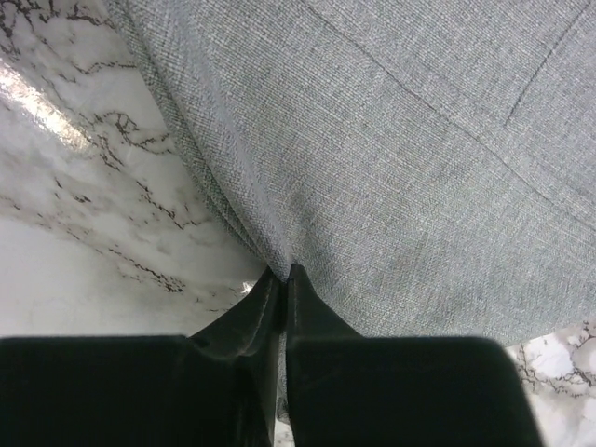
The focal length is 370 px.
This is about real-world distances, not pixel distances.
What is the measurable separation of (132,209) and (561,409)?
12.55 inches

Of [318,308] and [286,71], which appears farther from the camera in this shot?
[286,71]

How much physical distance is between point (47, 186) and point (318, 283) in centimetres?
10.2

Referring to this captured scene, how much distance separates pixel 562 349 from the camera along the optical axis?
0.777ft

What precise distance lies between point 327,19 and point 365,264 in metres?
0.094

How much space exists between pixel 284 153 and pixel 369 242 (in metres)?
0.052

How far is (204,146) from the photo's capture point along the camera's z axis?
0.375 ft

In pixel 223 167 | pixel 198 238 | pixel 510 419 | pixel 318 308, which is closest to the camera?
pixel 510 419

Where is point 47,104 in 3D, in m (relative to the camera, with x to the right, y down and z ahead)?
(-0.077, -0.037, 0.109)

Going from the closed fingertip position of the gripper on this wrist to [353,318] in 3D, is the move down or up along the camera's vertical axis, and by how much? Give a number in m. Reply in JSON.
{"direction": "down", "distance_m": 0.022}

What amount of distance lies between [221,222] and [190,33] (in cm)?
6.3

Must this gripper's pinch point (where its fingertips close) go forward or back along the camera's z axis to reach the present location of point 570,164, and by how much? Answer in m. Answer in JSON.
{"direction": "forward", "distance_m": 0.021}

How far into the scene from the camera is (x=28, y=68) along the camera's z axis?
10.5 centimetres

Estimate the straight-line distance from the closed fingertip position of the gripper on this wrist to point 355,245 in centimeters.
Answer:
3.1

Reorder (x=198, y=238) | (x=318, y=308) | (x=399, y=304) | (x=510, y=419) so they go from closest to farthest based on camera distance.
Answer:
(x=510, y=419)
(x=318, y=308)
(x=198, y=238)
(x=399, y=304)

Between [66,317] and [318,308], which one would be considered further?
[66,317]

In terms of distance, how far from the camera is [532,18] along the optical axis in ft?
0.458

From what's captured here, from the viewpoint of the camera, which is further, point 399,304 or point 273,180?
point 399,304

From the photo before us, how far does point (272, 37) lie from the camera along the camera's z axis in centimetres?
11.7

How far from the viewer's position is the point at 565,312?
0.193 meters

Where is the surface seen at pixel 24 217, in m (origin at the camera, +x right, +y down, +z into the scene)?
(-0.091, -0.003, 0.119)

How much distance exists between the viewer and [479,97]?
0.478ft

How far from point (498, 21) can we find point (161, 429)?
0.166 m

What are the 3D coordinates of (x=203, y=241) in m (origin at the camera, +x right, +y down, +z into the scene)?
(-0.037, 0.006, 0.140)

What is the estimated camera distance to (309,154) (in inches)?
5.24

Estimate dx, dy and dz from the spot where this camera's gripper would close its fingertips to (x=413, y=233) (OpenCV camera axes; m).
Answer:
(0.054, -0.016, 0.008)

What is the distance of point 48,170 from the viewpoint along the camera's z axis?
11.6 cm
